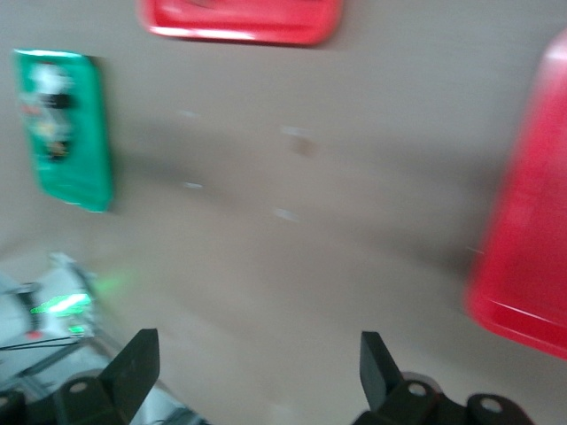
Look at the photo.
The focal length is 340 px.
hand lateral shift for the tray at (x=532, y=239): right by 29 cm
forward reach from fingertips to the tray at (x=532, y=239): 22 cm
